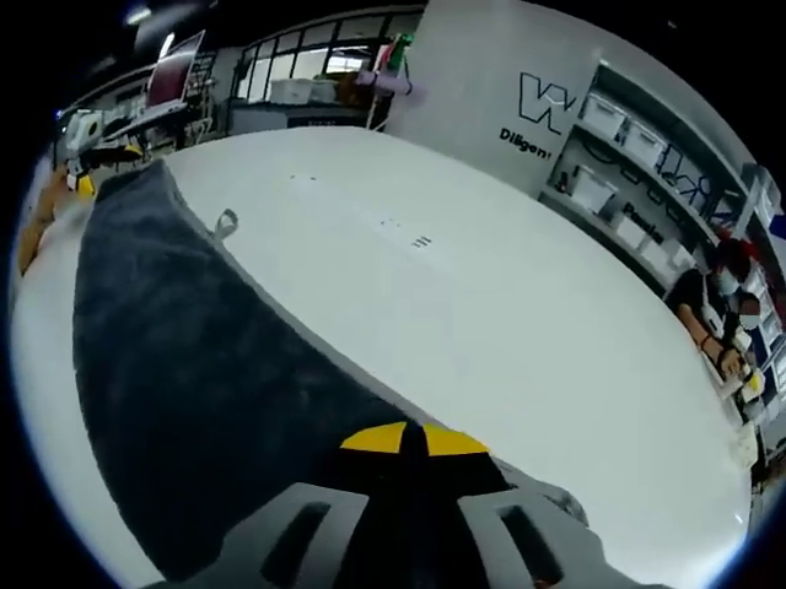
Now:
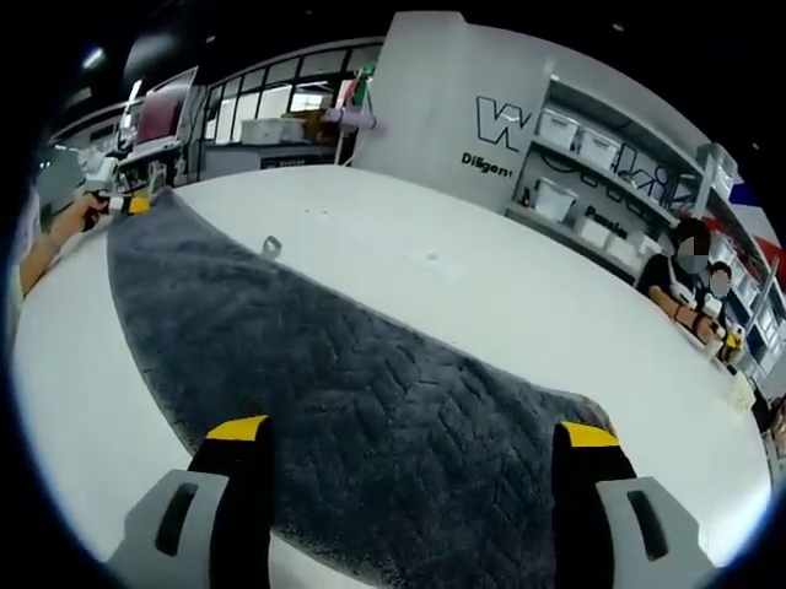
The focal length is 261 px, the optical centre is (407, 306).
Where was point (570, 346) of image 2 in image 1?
[579, 393]
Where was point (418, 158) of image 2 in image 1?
[454, 129]
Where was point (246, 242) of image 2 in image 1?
[203, 217]
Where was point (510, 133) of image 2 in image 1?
[553, 114]
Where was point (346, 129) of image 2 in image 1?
[380, 93]
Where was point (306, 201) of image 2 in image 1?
[298, 165]
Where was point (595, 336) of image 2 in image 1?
[614, 375]
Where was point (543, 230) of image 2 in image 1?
[576, 220]
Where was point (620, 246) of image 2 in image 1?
[655, 251]
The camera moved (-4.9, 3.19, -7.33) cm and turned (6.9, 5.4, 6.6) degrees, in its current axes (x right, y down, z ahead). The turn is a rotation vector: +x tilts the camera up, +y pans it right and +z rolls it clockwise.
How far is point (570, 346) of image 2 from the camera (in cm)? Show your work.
Match in image 1: (579, 393)
Lens distortion: too large to triangulate
Depth ≈ 24.9 cm
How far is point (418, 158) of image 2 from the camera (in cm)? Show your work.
Match in image 1: (454, 129)
Lens distortion: too large to triangulate
Depth ≈ 233.0 cm
